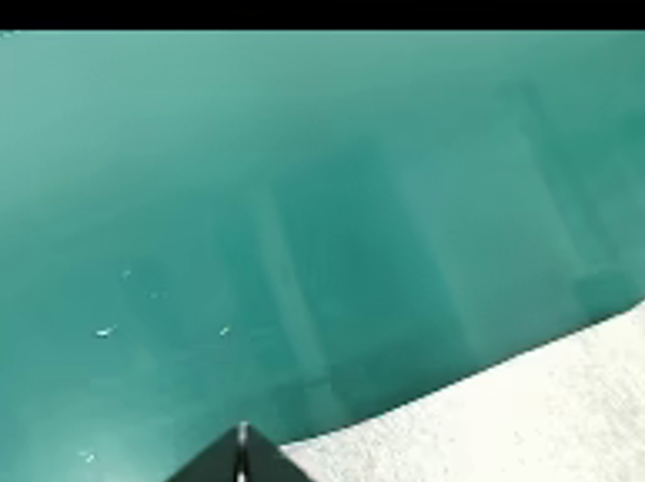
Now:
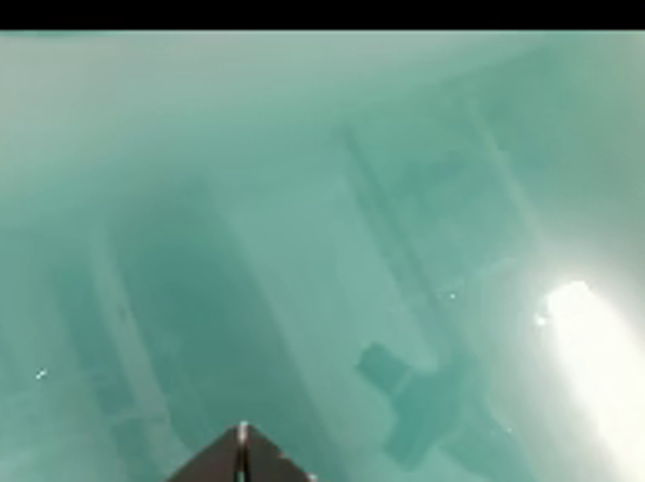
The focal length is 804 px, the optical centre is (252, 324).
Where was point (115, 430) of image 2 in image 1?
[275, 389]
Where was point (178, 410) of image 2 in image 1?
[339, 372]
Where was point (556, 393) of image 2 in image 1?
out of view
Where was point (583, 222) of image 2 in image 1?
out of view
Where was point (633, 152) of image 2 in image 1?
out of view
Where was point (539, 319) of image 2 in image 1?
out of view
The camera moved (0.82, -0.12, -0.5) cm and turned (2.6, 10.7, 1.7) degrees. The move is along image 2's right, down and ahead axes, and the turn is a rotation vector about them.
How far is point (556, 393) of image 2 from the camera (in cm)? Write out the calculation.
Same point in image 1: out of view, so can't triangulate
Depth by eye: about 52.0 cm
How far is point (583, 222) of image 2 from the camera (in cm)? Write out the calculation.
Same point in image 1: out of view, so can't triangulate
Depth by eye: about 56.9 cm
